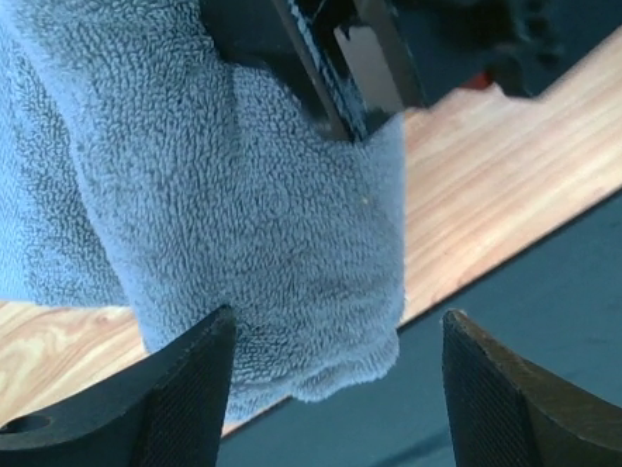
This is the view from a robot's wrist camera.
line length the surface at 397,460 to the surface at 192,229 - 0.159 m
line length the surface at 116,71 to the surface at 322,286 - 0.073 m
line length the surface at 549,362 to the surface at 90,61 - 0.191 m
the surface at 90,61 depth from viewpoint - 0.123 m
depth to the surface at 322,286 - 0.150 m
